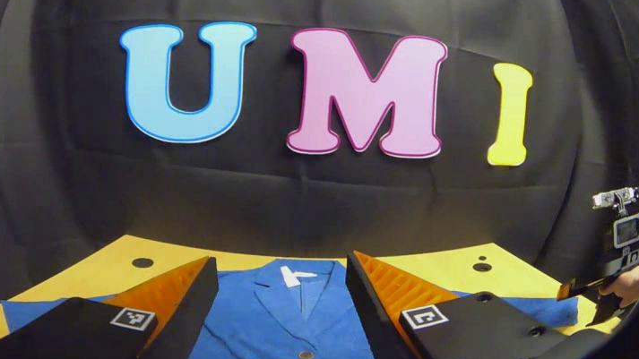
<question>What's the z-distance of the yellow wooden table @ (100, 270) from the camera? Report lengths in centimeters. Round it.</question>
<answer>48 centimeters</answer>
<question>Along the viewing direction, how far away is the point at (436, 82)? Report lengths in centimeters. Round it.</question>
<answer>59 centimeters</answer>
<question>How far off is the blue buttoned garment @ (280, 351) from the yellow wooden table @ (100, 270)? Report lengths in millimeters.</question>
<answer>438 millimeters</answer>
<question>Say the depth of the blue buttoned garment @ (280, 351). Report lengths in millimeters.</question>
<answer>371 millimeters</answer>
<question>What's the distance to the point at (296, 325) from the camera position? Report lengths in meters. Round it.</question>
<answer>0.45 meters</answer>
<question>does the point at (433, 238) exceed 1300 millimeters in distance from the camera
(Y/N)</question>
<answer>N</answer>
